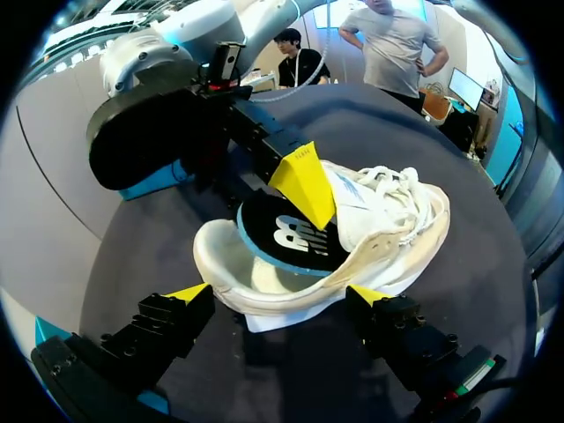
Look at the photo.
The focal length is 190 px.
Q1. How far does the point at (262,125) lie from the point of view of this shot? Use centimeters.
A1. Approximately 9.3 centimeters.

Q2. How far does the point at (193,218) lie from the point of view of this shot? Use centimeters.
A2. Approximately 29.7 centimeters.

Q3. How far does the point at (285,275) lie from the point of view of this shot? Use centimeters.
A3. Approximately 13.3 centimeters.

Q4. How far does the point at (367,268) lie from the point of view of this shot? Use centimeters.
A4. Approximately 11.2 centimeters.

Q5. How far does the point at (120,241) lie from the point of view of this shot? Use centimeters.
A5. Approximately 30.6 centimeters.

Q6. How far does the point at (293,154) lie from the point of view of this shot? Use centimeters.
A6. Approximately 9.2 centimeters.

